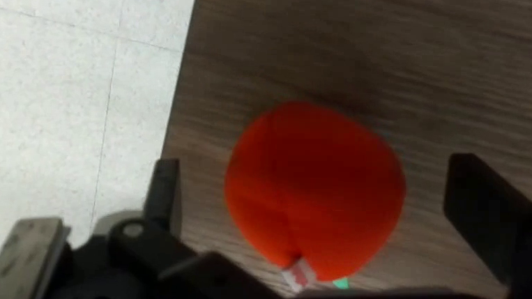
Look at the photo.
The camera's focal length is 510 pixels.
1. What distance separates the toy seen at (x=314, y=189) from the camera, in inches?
5.4 in
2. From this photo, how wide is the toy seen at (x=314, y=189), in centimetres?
5.1 cm
